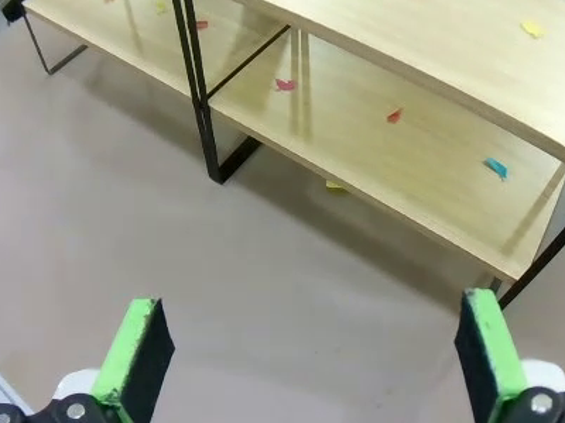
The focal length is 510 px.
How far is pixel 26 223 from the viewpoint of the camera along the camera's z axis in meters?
0.679

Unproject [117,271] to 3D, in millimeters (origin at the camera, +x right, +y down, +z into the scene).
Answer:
(-215, 80, 643)

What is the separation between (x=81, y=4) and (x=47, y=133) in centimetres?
21.5

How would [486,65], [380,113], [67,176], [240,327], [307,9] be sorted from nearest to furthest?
[486,65] < [307,9] < [380,113] < [240,327] < [67,176]

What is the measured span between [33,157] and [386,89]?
0.546 m

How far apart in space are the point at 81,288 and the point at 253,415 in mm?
275

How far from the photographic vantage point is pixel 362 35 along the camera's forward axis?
0.374m

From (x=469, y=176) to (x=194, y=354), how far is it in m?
0.374

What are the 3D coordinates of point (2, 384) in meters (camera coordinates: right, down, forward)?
(-0.440, 0.278, 0.690)

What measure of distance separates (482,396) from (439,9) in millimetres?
371

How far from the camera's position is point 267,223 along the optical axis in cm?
67.8

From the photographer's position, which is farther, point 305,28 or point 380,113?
point 380,113

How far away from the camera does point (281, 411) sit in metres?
0.551

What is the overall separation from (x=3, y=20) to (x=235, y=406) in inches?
97.93

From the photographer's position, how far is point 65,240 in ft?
2.182

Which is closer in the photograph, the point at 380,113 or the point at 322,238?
the point at 380,113

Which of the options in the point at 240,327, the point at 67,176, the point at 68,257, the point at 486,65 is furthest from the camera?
the point at 67,176

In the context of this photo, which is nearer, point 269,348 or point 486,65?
point 486,65

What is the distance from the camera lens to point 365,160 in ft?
1.741

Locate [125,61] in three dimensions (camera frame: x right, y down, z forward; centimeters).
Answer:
(-20.4, -19.2, 61.7)

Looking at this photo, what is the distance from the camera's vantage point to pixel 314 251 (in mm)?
656

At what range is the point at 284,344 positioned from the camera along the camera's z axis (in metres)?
0.592

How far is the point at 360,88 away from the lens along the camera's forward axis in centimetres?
58.6
